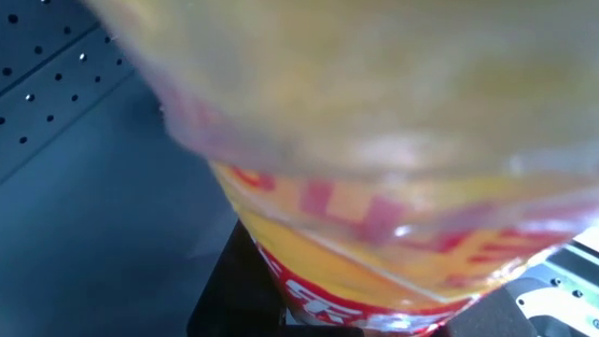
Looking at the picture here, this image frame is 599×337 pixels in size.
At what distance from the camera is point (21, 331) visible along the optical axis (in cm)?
22.4

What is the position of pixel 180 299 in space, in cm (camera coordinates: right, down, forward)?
(-8.1, 8.9, 24.0)

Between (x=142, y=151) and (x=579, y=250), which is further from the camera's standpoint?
(x=579, y=250)

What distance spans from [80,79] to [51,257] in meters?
0.142

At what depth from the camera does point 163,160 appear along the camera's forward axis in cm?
29.2

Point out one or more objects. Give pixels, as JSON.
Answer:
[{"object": "can", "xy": [399, 141]}]

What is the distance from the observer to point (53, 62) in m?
0.269

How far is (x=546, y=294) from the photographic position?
377mm

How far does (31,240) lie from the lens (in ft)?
0.829

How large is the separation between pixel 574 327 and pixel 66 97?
1.751 feet

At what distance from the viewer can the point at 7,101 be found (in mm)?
252

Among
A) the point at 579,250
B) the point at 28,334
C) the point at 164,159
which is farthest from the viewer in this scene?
the point at 579,250

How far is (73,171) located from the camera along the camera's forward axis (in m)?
0.282

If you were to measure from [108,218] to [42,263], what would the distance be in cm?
4.9

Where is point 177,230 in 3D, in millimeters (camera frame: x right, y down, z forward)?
(-90, 46, 262)

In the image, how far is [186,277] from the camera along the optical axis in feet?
0.808

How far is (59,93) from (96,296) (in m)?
0.161

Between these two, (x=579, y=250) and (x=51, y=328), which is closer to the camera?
(x=51, y=328)
